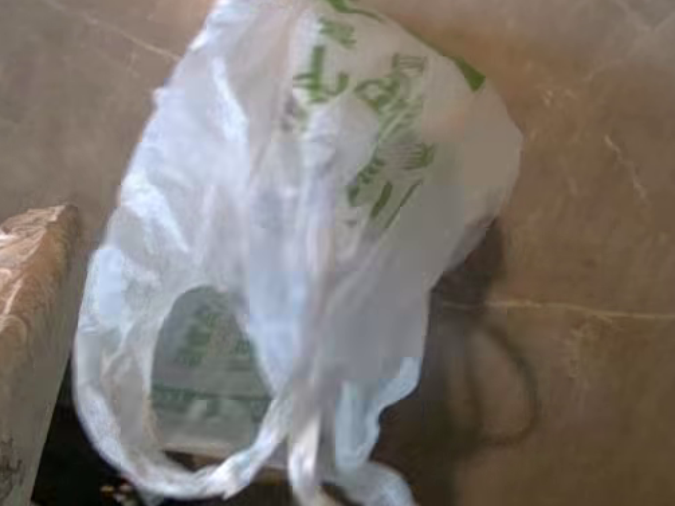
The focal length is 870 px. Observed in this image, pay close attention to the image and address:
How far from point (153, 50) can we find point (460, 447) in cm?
37.9

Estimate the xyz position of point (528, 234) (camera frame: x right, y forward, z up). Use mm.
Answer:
(142, 652, 13)

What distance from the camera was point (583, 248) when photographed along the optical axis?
0.657 metres

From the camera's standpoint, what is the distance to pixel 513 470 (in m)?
0.690

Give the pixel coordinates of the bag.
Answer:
[297, 203]

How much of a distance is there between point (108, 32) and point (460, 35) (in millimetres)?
247

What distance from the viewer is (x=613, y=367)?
0.677 meters

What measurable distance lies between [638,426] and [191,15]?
0.464m

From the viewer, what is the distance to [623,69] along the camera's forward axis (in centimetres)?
63.0

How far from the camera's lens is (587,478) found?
2.281 ft

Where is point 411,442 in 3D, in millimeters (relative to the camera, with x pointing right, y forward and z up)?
(57, 679, -150)

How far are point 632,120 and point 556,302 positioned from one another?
0.480 feet

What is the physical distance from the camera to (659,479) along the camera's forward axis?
69.9 cm

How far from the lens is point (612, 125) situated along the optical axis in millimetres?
639

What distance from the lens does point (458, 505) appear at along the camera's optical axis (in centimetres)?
69.3
